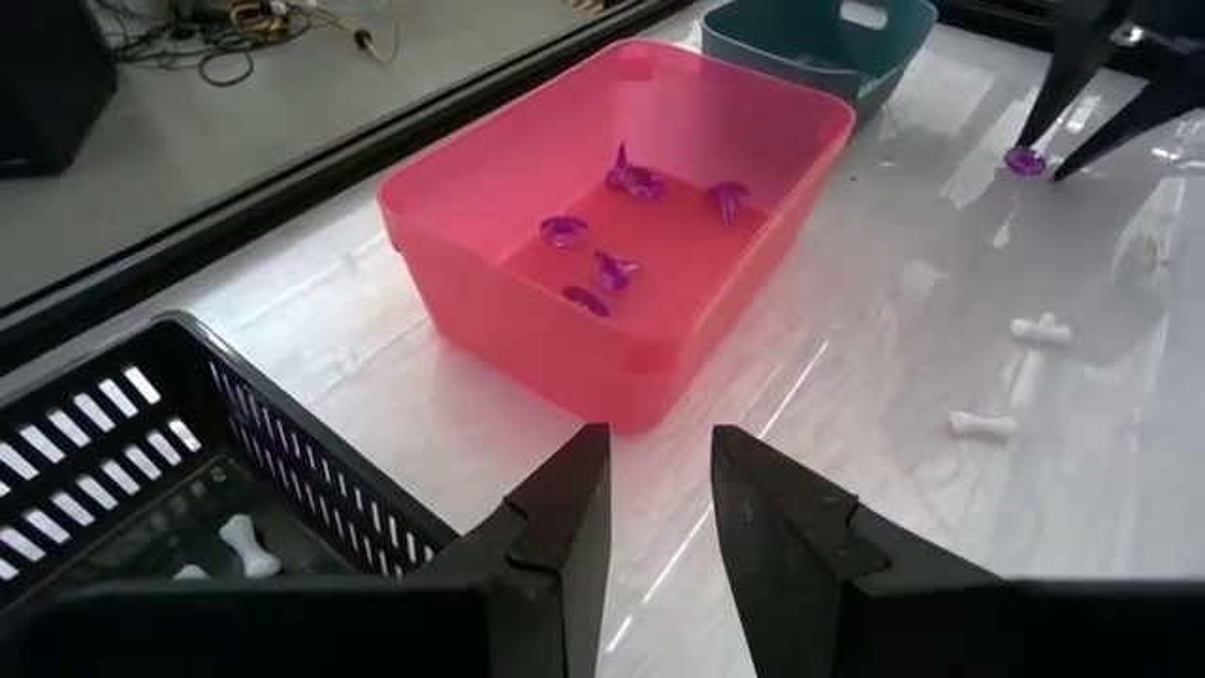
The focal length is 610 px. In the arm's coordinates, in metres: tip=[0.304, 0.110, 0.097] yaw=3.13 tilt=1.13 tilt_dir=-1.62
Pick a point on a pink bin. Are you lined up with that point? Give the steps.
Pink bin: pixel (712, 123)
Spot straight below the gripper: (620, 645)
Error right in the image: about 0.047 m
Error up in the image: about 0.240 m
Image right, in the arm's axes = (cos(yaw), sin(yaw)) = (cos(3.13), sin(3.13)) = (-1.000, 0.012)
Image up, in the arm's axes = (-sin(yaw), cos(yaw)) = (-0.012, -1.000)
Move = error right * image right + error up * image up = 0.047 * (-1.000, 0.012) + 0.240 * (-0.012, -1.000) = (-0.050, -0.239) m
New position = tip + move = (0.304, 0.110) + (-0.050, -0.239) = (0.254, -0.129) m
Distance to move = sqrt((-0.050)^2 + (-0.239)^2) = 0.244 m
Lined up (within 0.02 m)? 0.244 >= 0.02, so no
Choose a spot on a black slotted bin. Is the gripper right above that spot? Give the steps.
Black slotted bin: pixel (157, 441)
Spot straight below the gripper: (620, 645)
Error right in the image: about -0.152 m
Error up in the image: about 0.051 m
Image right, in the arm's axes = (cos(yaw), sin(yaw)) = (cos(3.13), sin(3.13)) = (-1.000, 0.012)
Image up, in the arm's axes = (-sin(yaw), cos(yaw)) = (-0.012, -1.000)
Move = error right * image right + error up * image up = -0.152 * (-1.000, 0.012) + 0.051 * (-0.012, -1.000) = (0.151, -0.053) m
New position = tip + move = (0.304, 0.110) + (0.151, -0.053) = (0.455, 0.057) m
Distance to move = sqrt(0.151^2 + (-0.053)^2) = 0.160 m
Lined up (within 0.02 m)? 0.160 >= 0.02, so no
